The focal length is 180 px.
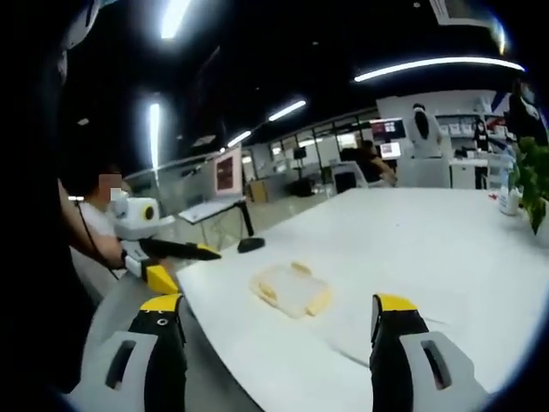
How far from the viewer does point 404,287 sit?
10.05 inches

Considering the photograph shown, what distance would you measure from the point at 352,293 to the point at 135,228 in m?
0.389

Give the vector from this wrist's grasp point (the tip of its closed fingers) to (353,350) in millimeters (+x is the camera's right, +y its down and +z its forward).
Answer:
(95, 138, 51)

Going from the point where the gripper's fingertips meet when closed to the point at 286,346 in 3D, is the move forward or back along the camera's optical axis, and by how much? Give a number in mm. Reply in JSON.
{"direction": "forward", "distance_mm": 90}

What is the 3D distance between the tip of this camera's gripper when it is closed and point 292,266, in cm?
29.7

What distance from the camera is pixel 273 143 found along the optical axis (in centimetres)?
518.4

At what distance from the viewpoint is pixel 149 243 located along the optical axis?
0.252 metres

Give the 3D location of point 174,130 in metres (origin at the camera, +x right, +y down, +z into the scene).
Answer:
(-2.402, -1.874, 3.461)

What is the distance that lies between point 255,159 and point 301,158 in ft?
4.626

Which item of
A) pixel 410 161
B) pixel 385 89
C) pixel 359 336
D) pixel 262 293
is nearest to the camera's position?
pixel 359 336

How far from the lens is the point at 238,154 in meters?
0.762

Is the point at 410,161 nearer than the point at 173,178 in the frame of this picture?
Yes

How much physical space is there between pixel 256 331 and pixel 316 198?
14.066 feet

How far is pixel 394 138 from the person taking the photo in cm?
270.9

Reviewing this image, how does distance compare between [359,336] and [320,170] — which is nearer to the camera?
[359,336]

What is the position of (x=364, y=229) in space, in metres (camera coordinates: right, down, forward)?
(0.289, 0.062, 0.547)

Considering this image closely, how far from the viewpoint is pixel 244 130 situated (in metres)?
4.816

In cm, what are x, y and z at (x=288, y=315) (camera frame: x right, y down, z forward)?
(2.0, 18.6, 28.4)

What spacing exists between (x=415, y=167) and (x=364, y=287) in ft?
4.876

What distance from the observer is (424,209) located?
0.555 m

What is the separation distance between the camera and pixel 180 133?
3.695 meters

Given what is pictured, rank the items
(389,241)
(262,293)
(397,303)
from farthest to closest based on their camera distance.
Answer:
1. (389,241)
2. (262,293)
3. (397,303)

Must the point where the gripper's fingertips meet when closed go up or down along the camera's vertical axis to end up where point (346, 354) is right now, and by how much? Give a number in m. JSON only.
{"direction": "down", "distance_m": 0.140}

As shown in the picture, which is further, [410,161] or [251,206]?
[251,206]

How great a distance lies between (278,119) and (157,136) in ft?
11.317

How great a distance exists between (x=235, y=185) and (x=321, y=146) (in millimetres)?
4872

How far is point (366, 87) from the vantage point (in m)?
3.702
